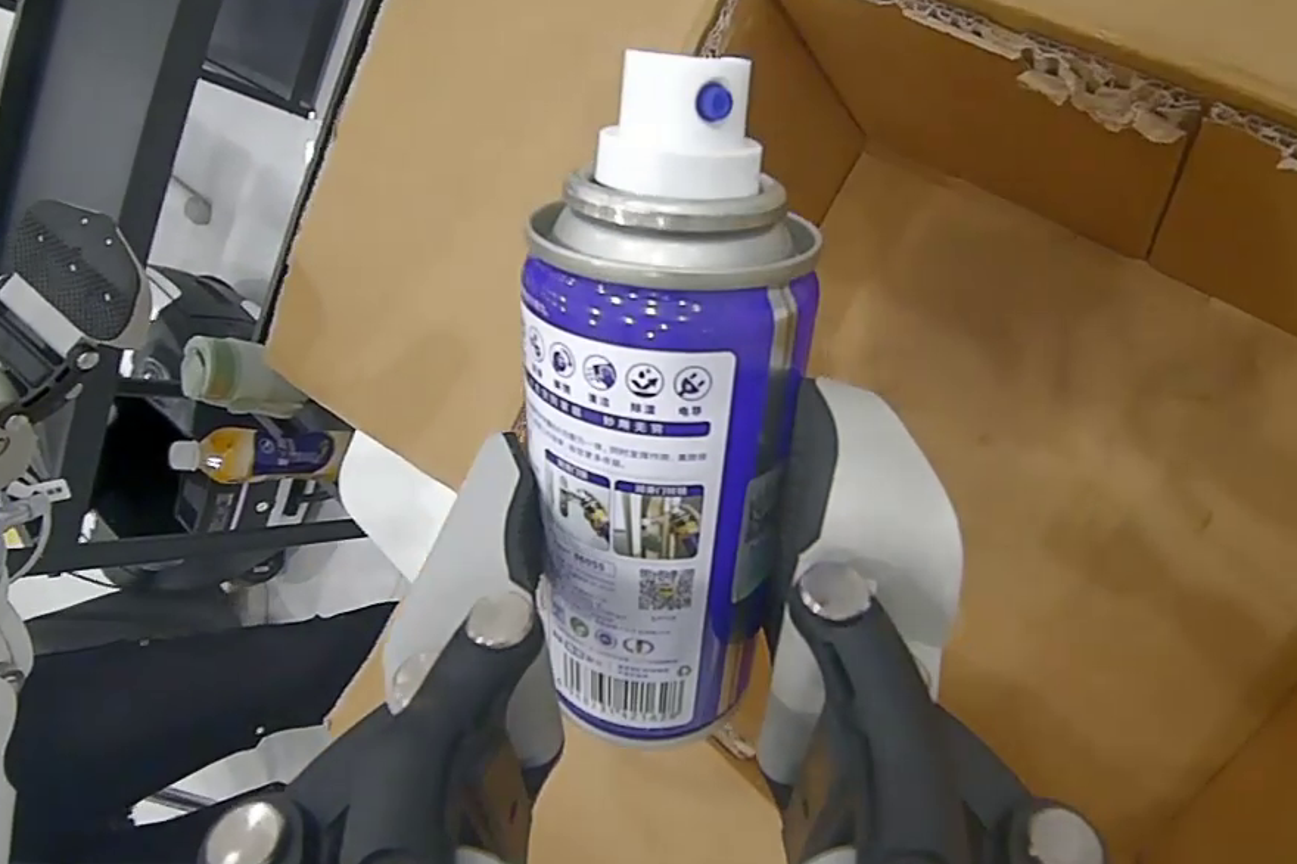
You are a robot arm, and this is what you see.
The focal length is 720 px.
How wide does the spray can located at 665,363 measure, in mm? Close to 39 mm.
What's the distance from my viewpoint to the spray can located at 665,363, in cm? About 9.1 cm.
